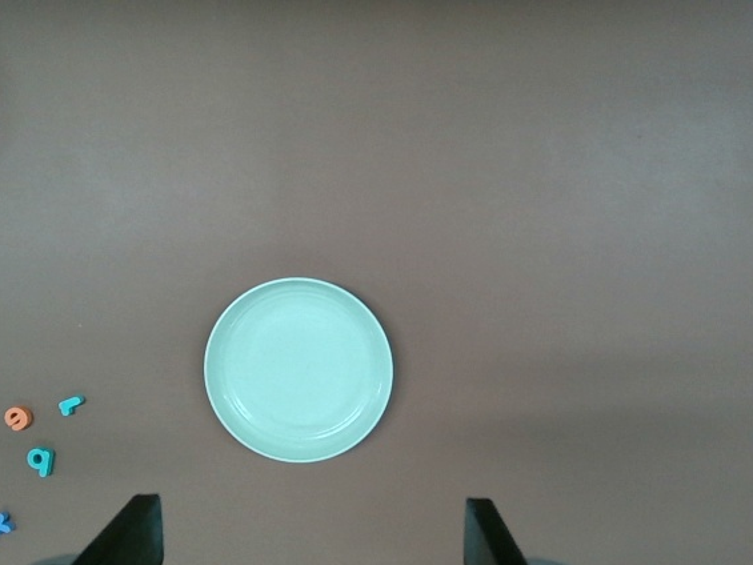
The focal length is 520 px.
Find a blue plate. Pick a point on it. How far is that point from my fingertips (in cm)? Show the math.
Where the fingertips would meet: pixel (318, 509), depth ~ 16.4 cm
Blue plate: pixel (297, 359), depth ~ 55.8 cm
Forward = object depth - fingertip depth = 55.8 - 16.4 = 39.4 cm
Right of the fingertips ~ -4.8 cm
Down from the fingertips ~ -2.0 cm
Straight-line distance = sqrt(forward**2 + right**2 + down**2) = sqrt(39.4**2 + (-4.8)**2 + (-2.0)**2) = 39.7 cm
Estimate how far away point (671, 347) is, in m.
0.55
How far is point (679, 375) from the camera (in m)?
0.55
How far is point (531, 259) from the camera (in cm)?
54.3
